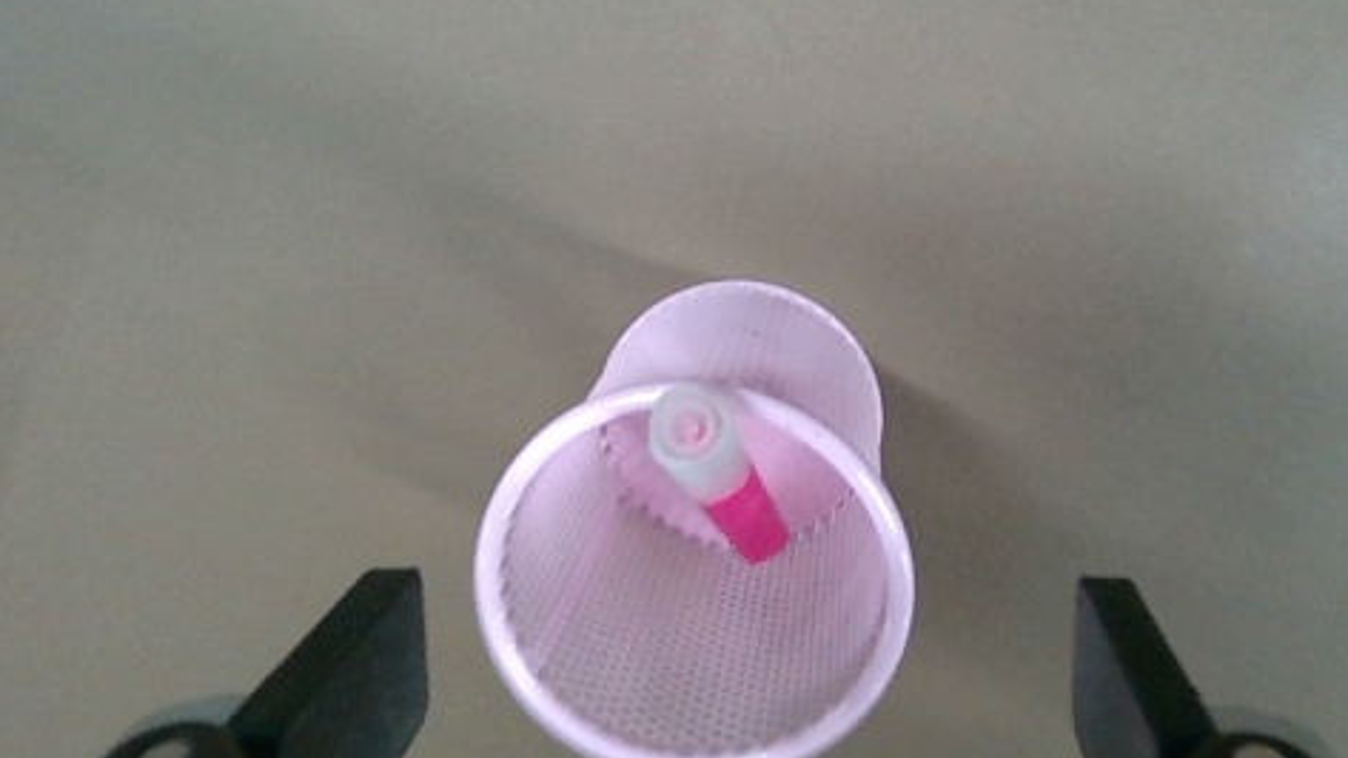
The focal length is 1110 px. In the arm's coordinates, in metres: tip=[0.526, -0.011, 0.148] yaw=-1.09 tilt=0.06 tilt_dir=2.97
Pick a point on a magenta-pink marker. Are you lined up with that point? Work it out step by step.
Magenta-pink marker: at (716, 480)
Going straight down, the gripper lands at: (803, 370)
Error right in the picture ≈ -0.012 m
Error up in the picture ≈ 0.005 m, ignoring height (the point only appears below the landing spot because of the viewpoint)
Picture right, in the arm's axes = (cos(yaw), sin(yaw)) = (cos(-1.09), sin(-1.09)) = (0.462, -0.887)
Picture up, in the arm's axes = (-sin(yaw), cos(yaw)) = (0.887, 0.462)
Move = error right × picture right + error up × picture up = -0.012 × (0.462, -0.887) + 0.005 × (0.887, 0.462) = (-0.001, 0.013) m
New position = tip + move = (0.526, -0.011) + (-0.001, 0.013) = (0.525, 0.002) m
Length of the move = √((-0.001)² + 0.013²) = 0.013 m
Lined up (within 0.02 m)? 0.013 < 0.02, so yes
